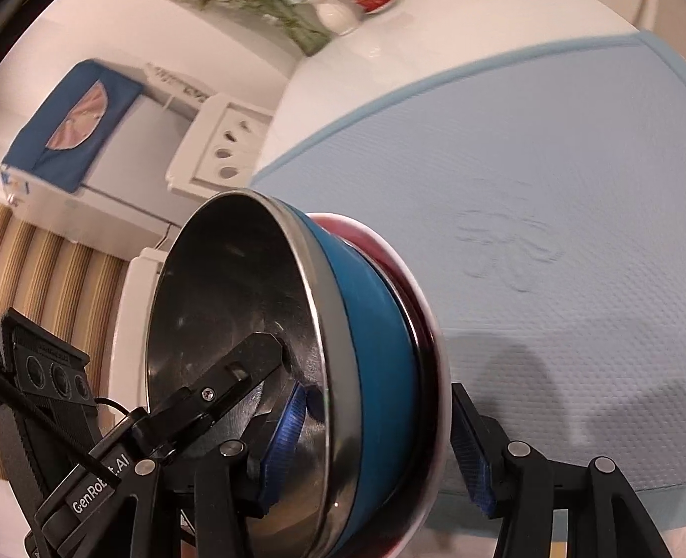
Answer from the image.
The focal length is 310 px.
The point at (301, 204) lies at roughly 15.2in from the camera.
The point at (200, 340) lies at roughly 6.3in from the camera.
The point at (303, 172) lies at roughly 16.2in from the camera.
The point at (289, 142) lies at roughly 20.0in from the camera.
The point at (418, 91) lies at roughly 12.2in from the camera.
The point at (345, 487) lies at roughly 2.5in from the camera.
Measured from the camera, the point at (546, 336) is 6.1in away.
